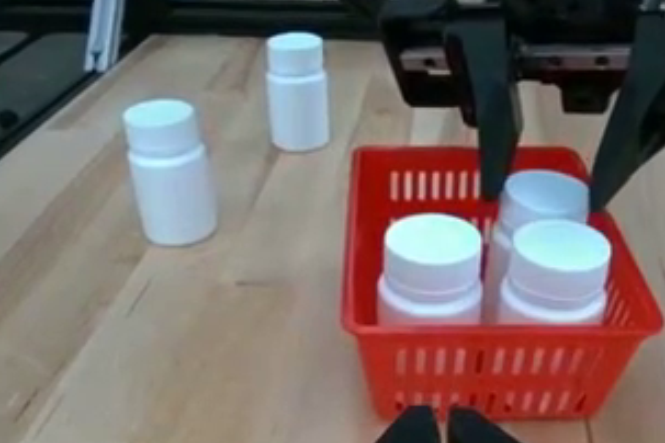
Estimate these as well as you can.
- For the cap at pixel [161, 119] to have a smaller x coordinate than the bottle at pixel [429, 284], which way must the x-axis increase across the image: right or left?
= right
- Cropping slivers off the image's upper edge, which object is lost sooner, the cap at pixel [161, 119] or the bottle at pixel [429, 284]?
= the cap
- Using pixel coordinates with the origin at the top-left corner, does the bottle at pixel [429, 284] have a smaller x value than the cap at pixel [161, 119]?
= no
